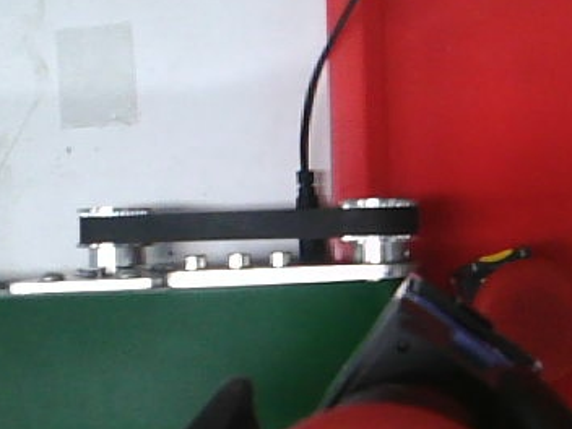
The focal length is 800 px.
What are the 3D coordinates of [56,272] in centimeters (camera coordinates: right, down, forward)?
(-9.1, 2.3, 33.2)

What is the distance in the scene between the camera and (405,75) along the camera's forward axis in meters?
0.323

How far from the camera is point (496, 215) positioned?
1.041 feet

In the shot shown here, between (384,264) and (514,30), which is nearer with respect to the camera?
(384,264)

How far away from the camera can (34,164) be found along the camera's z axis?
33.5 centimetres

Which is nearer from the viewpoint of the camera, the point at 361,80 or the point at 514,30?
the point at 361,80

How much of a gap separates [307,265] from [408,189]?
80 millimetres

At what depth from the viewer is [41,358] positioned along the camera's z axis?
0.261 m

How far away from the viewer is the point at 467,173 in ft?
1.047

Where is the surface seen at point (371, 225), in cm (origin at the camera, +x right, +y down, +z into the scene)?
(2.7, 0.3, 25.3)

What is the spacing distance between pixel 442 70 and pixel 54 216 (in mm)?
167

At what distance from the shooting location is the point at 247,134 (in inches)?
12.91

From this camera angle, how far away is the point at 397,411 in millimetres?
90

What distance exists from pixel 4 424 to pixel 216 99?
0.144 metres

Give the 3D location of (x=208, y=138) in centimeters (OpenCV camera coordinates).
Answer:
(-3.1, -3.1, 32.9)

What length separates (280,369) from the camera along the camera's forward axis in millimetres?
256

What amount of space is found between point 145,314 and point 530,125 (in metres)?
0.170

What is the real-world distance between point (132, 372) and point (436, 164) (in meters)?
0.143

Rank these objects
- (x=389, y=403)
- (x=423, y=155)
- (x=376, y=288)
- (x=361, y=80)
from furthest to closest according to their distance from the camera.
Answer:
(x=423, y=155) > (x=361, y=80) > (x=376, y=288) > (x=389, y=403)

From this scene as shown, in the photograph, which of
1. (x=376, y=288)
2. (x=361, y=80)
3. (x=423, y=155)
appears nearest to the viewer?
(x=376, y=288)

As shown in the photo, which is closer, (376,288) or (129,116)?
(376,288)

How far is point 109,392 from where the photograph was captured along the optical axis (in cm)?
25.9

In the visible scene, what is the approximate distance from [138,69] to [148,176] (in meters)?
0.044
